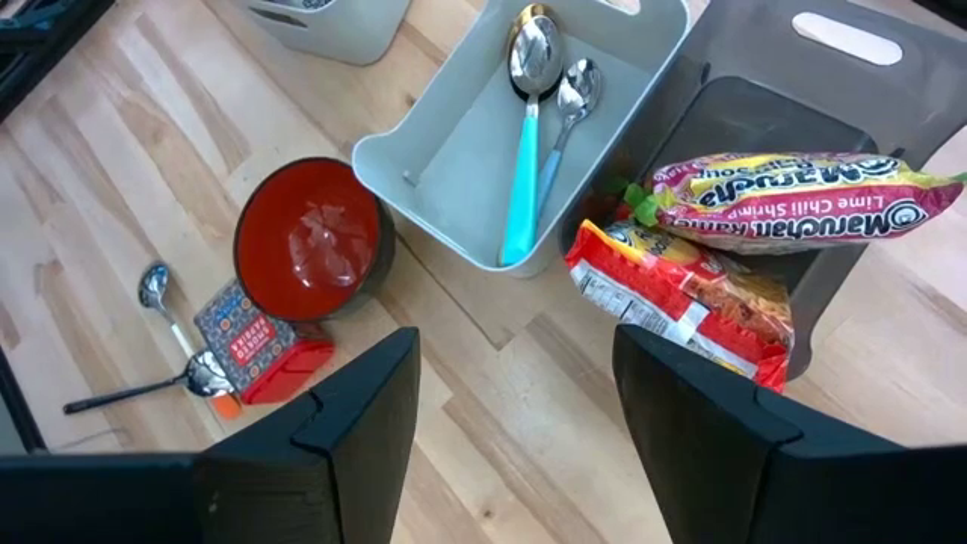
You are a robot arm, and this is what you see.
Prompt: Distance from the end of the fingers to the teal handle at x=522, y=213, please. Roughly is fine. Say it as you would aloud.
Response: Nine inches.

Prompt: Does the grey bin at x=760, y=91 appear on the left or right relative to the tool tip?
Response: Right.

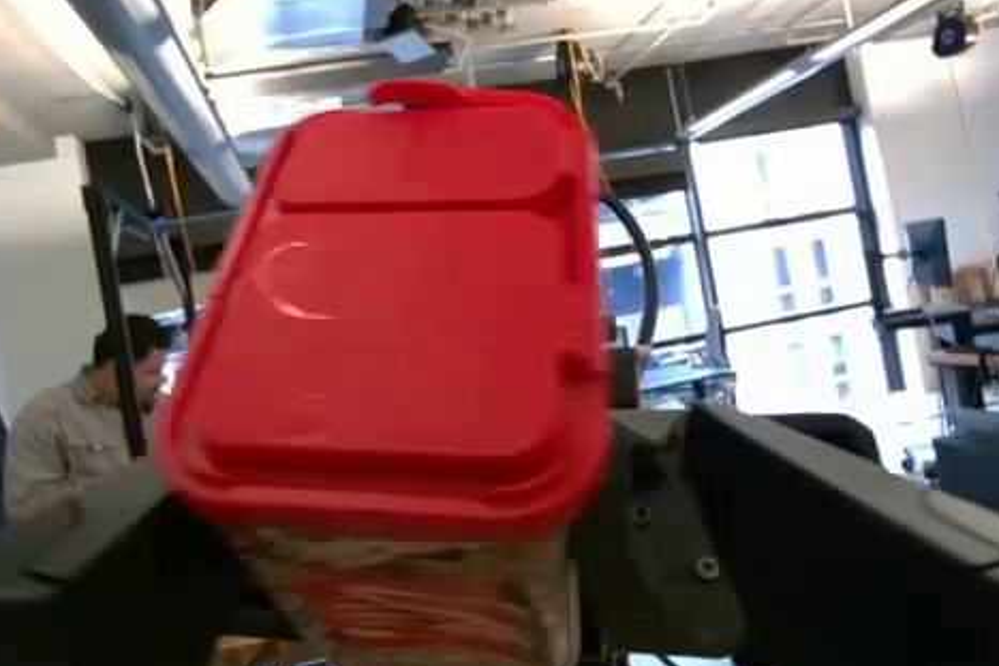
Prompt: Does the red lid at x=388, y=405 appear on the left or right relative to the tool tip?
Response: Left.

